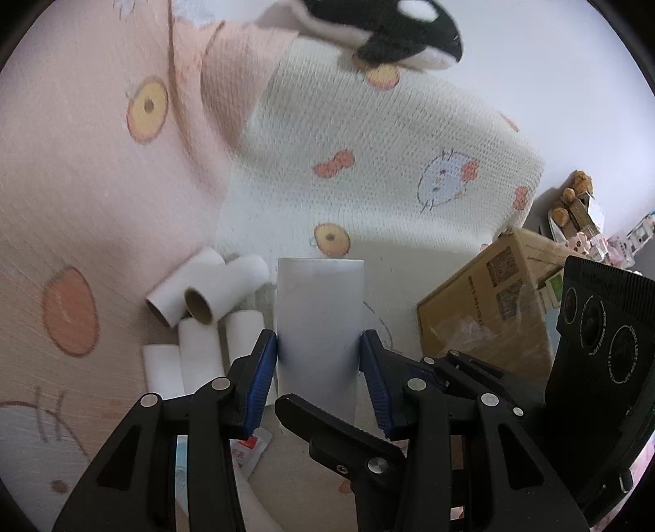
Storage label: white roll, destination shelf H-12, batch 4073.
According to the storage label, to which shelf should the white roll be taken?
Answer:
Shelf H-12
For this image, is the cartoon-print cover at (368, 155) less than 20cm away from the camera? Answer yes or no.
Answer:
no
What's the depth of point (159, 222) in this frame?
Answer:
24.3cm
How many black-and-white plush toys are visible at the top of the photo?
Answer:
There is one black-and-white plush toy.
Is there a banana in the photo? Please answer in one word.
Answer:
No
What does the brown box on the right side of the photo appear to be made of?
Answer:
The brown box appears to be made of cardboard.
